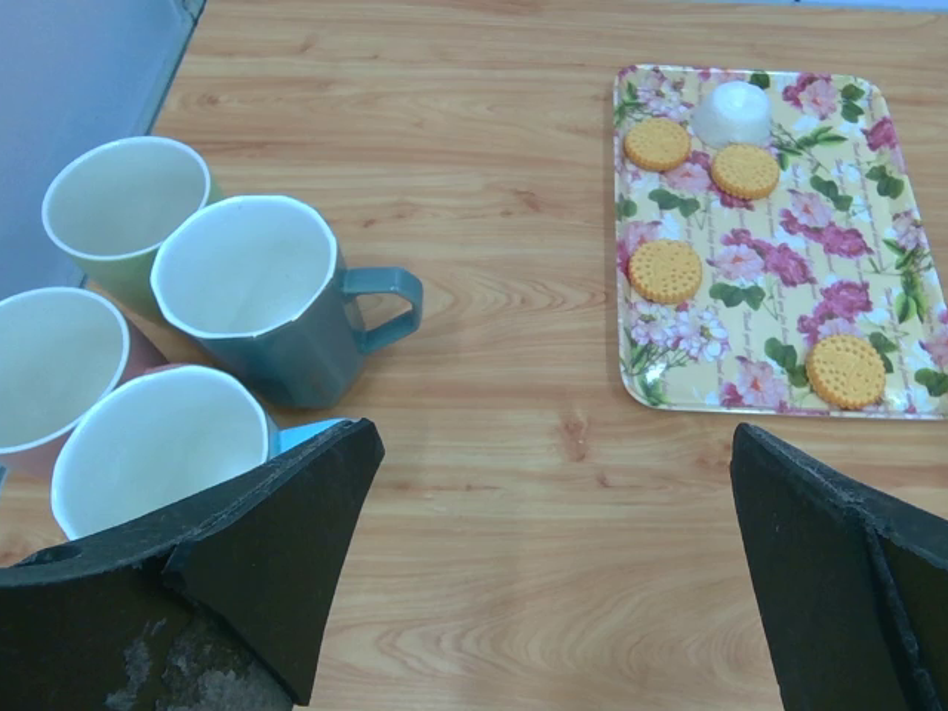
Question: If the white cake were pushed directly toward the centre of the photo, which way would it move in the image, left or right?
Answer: left

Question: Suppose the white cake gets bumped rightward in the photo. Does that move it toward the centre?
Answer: no

